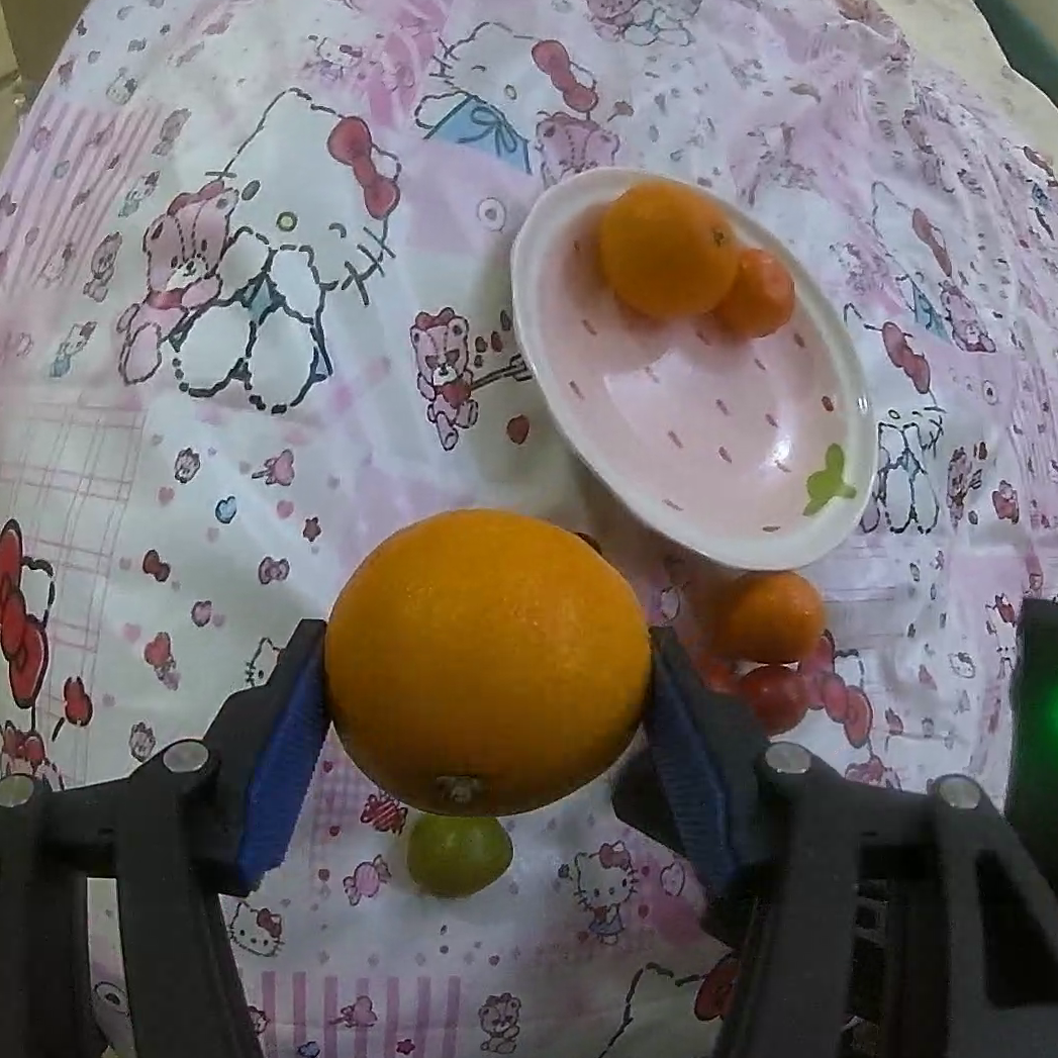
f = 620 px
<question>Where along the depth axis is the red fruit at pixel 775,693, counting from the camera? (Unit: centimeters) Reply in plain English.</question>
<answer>Maybe 21.2 cm.</answer>
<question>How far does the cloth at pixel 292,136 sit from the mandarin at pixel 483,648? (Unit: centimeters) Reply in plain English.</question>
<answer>I'd say 20.8 cm.</answer>
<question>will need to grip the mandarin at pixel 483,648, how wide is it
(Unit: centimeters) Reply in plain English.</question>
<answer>About 5.5 cm across.</answer>
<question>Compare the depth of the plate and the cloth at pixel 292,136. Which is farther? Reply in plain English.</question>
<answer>I'd go with the plate.</answer>
